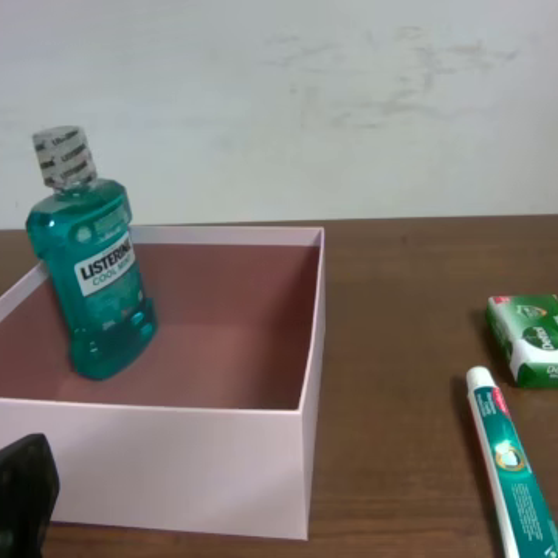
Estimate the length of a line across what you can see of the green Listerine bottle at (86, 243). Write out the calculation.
Real span: about 17.5 cm
Edge pixels: (48, 128), (127, 364)
Span in the image = sqrt((127 - 48)^2 + (364 - 128)^2) = 249 px
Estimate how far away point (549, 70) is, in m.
0.545
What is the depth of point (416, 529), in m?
0.264
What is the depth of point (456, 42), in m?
0.531
